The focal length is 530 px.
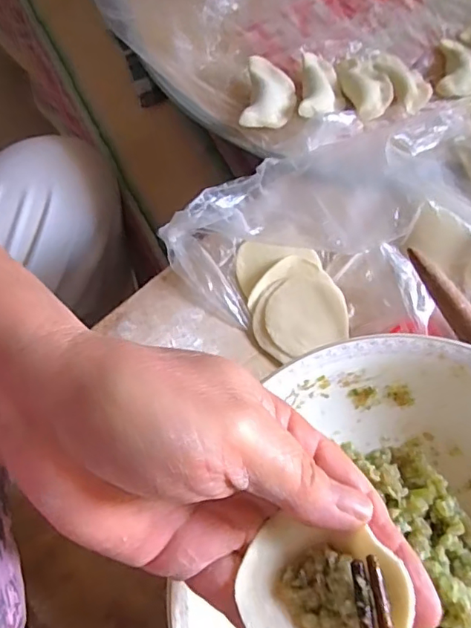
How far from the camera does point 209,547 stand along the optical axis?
17.7 cm

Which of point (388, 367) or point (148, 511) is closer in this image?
point (148, 511)

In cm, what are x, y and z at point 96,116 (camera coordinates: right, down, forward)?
(-13.9, -19.2, 52.5)

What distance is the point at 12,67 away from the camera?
152.1cm

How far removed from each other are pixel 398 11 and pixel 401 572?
428 mm

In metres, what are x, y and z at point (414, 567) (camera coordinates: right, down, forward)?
(0.058, 0.083, 0.171)

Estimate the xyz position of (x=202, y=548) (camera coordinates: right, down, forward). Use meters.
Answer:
(-0.012, 0.081, 0.176)

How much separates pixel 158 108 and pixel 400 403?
35.5 centimetres

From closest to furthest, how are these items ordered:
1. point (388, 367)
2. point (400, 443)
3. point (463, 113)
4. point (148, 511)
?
point (148, 511) < point (388, 367) < point (400, 443) < point (463, 113)

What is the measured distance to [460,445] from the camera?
29.2 cm

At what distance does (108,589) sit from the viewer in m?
0.26

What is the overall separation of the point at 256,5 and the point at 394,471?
355mm

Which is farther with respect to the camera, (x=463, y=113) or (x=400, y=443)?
(x=463, y=113)

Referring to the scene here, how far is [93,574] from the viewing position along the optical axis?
26.4 centimetres

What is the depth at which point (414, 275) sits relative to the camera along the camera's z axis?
32.1cm

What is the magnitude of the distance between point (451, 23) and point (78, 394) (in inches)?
17.17

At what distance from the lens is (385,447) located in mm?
297

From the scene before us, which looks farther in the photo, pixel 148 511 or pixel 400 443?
pixel 400 443

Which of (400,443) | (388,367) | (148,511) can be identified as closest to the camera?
(148,511)

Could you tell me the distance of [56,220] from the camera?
44.6cm

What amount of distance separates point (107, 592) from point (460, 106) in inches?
15.57

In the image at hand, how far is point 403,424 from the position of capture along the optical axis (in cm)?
29.4

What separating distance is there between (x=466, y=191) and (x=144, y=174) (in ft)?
1.05
